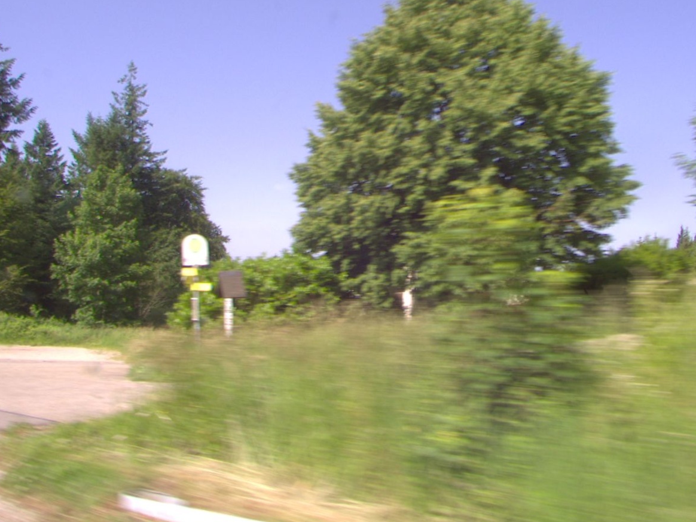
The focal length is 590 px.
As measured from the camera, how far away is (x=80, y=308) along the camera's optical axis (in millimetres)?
48530

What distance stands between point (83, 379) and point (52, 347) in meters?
31.4

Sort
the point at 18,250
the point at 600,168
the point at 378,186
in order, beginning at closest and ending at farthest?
the point at 600,168
the point at 378,186
the point at 18,250

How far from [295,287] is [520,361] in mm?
13074

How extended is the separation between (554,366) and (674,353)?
1205mm

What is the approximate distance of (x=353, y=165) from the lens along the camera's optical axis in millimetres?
17689

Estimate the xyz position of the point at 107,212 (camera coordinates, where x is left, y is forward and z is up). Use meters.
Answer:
(20.21, 51.32, 3.91)

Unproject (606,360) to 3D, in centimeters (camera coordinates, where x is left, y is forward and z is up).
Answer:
(-227, 499, -84)

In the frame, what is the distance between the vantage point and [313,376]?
5.47 meters

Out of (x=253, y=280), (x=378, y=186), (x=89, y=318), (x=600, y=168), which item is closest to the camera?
(x=600, y=168)

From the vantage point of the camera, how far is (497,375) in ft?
15.4

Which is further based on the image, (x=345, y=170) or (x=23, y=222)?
(x=23, y=222)

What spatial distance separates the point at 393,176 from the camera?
15.8 meters

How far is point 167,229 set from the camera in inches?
2736

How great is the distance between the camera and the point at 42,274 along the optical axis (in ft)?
180

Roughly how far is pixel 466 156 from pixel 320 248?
16.9 ft

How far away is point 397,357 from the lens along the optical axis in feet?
17.6

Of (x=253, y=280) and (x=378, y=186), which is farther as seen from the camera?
(x=378, y=186)

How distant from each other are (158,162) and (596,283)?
60328mm

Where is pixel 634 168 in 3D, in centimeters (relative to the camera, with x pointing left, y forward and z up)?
(-774, 1548, 241)

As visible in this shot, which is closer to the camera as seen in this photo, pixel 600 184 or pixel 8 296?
pixel 600 184

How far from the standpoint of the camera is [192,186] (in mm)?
71757

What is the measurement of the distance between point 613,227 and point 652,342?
1395 cm
